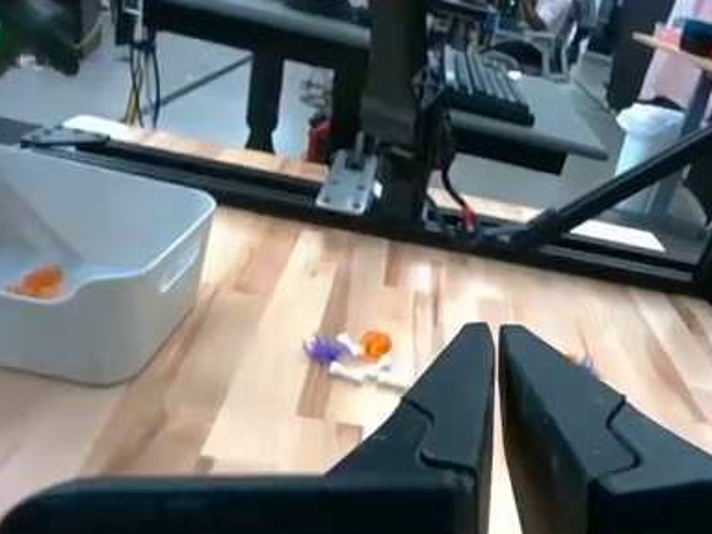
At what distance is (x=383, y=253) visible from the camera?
1.975ft

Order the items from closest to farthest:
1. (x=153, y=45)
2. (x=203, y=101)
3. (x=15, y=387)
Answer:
(x=15, y=387) < (x=153, y=45) < (x=203, y=101)

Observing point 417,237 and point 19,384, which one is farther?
point 417,237

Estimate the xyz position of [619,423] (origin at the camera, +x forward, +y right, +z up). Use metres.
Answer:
(0.066, 0.030, -0.018)

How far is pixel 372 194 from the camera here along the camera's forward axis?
666mm

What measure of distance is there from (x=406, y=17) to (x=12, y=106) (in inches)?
124.94

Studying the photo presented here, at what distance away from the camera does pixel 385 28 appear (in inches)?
19.64

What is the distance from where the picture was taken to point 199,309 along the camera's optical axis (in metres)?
0.47

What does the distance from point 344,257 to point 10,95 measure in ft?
10.76

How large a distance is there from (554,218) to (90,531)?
619 millimetres

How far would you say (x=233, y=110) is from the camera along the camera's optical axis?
3.61m

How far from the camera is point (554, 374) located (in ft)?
0.27

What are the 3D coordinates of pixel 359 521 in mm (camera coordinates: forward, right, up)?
(36, 0, -15)

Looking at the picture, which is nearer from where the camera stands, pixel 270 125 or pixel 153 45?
pixel 153 45

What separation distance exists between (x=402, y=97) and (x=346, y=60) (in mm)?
407

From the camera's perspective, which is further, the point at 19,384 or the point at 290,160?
the point at 290,160

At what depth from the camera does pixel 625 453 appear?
0.06 meters

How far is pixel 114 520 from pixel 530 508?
0.06m

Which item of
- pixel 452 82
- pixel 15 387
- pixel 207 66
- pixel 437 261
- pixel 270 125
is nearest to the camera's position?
pixel 15 387

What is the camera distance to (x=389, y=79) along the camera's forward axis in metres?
0.53

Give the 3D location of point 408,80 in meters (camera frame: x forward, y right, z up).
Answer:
(0.524, 0.047, 0.164)

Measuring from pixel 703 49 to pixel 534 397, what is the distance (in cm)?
295.7

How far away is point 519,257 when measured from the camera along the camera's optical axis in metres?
0.63
